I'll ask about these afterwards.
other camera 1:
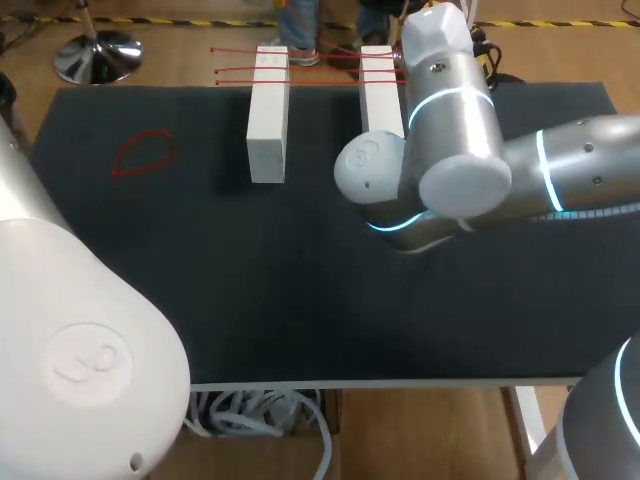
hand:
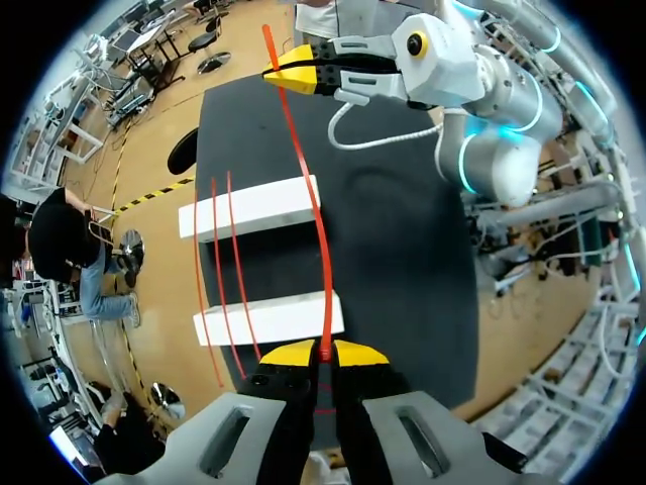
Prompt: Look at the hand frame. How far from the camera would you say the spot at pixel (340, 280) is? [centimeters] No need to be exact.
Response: about 47 centimetres

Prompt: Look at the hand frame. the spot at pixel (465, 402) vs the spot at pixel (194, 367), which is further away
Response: the spot at pixel (194, 367)

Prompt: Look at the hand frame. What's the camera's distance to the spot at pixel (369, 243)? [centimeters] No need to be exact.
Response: about 48 centimetres

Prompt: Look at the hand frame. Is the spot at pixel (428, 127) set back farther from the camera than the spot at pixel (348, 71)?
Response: yes

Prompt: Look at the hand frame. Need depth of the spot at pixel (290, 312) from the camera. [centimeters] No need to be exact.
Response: about 35 centimetres

